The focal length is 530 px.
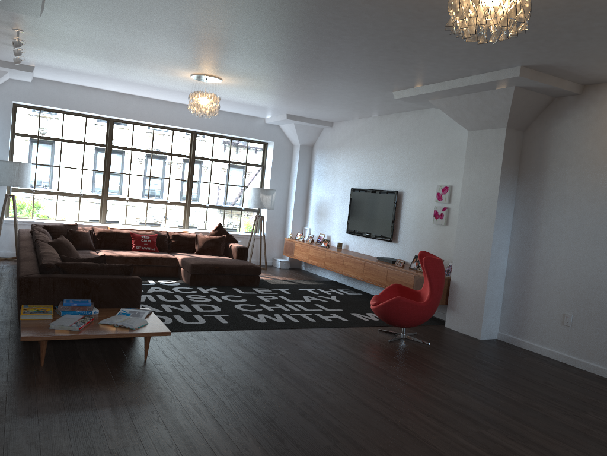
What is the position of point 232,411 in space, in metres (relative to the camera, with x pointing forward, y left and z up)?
(3.55, 0.48, -1.24)

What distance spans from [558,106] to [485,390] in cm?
338

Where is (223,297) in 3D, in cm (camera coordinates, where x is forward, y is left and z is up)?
(726, 111, -95)

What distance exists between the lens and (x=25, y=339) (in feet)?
12.6

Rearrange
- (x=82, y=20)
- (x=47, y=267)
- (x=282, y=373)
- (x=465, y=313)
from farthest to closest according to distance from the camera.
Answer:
(x=465, y=313)
(x=82, y=20)
(x=47, y=267)
(x=282, y=373)

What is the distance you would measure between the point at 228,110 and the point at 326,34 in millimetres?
5474

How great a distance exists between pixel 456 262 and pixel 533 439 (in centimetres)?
334

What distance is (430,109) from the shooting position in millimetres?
7804

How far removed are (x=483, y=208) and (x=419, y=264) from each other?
1395 millimetres

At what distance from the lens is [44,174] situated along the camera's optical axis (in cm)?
916

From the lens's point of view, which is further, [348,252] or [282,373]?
[348,252]

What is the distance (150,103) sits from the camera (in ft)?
31.3

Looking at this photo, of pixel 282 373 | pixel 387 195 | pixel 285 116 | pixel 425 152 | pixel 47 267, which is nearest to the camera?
pixel 282 373

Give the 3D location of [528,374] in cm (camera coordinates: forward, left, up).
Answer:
(510, -218, -142)

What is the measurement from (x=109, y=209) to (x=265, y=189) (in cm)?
291

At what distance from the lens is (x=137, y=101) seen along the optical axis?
9.44 m

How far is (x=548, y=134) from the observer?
6039 mm

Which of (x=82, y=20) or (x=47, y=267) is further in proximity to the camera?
(x=82, y=20)

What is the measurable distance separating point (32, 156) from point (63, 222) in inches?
48.6

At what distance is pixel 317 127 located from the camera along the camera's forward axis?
10455 millimetres

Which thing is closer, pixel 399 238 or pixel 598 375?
pixel 598 375

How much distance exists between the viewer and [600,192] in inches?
215

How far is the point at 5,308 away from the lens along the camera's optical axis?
555 cm
